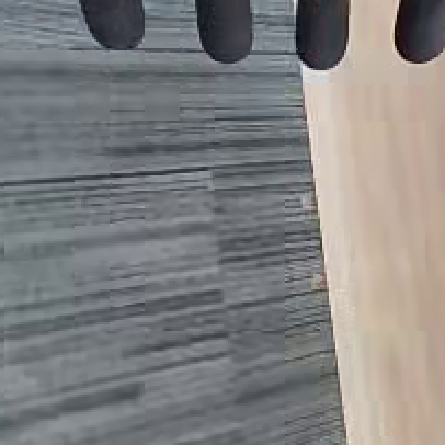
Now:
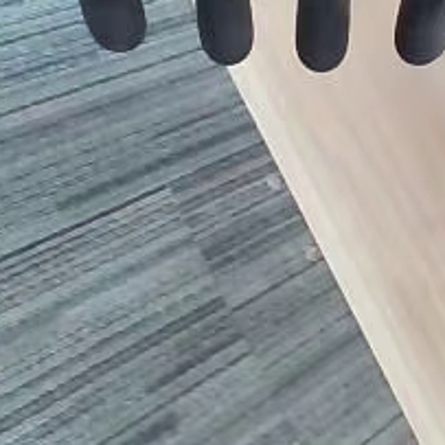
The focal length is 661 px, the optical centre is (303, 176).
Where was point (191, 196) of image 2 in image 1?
[228, 186]
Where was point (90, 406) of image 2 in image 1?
[67, 350]
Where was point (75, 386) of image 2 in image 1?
[60, 326]
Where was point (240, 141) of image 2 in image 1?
[289, 152]
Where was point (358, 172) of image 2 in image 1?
[389, 220]
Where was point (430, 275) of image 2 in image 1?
[422, 341]
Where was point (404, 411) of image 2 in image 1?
out of view
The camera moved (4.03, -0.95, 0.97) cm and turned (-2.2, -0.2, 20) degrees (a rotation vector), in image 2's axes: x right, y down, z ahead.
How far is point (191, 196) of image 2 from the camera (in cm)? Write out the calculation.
Same point in image 1: (228, 186)
Lens distortion: small
Without the rotation = (228, 186) rotated by (2.2, 0.2, -20) degrees = (234, 186)
Shift in x = 234 - 191 = 43 px
Pixels from centre = 234 - 303 = -69 px
Depth = (focal length * move right - pixels from centre * move ahead) / shift = (661 * 4.03 - (-69) * 0.97) / 43 = (2663.83 - (-66.93)) / 43 = 2730.76 / 43 = 63.5 cm
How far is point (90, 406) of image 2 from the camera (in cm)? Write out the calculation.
Same point in image 1: (67, 350)
Lens distortion: small
Without the rotation = (67, 350) rotated by (2.2, 0.2, -20) degrees = (141, 392)
Shift in x = 141 - 90 = 51 px
Pixels from centre = 141 - 303 = -162 px
Depth = (focal length * move right - pixels from centre * move ahead) / shift = (661 * 4.03 - (-162) * 0.97) / 51 = (2663.83 - (-157.14)) / 51 = 2820.97 / 51 = 55.3 cm
